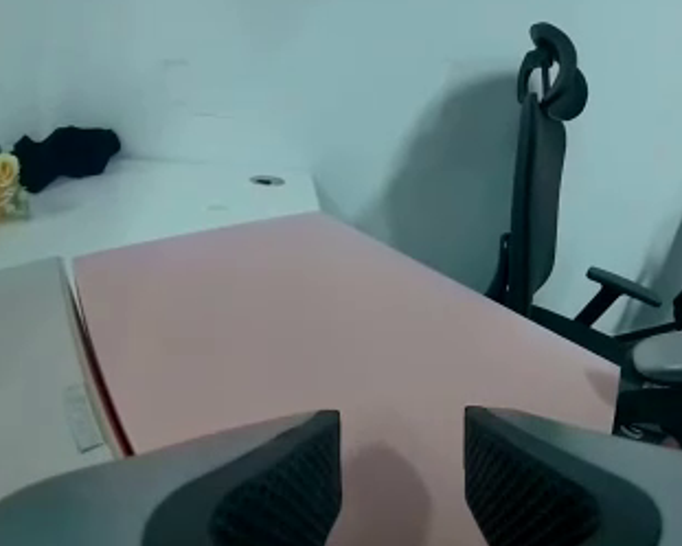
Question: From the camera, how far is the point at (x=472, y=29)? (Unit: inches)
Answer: 24.1 in

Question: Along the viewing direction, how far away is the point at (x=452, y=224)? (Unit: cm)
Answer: 87.3 cm

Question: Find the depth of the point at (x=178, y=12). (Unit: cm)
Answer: 52.7 cm

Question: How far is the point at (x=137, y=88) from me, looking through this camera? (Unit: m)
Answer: 0.590 m

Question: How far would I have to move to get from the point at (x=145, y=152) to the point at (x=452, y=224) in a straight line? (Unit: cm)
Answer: 77.5 cm

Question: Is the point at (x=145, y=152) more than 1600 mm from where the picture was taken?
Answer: nope

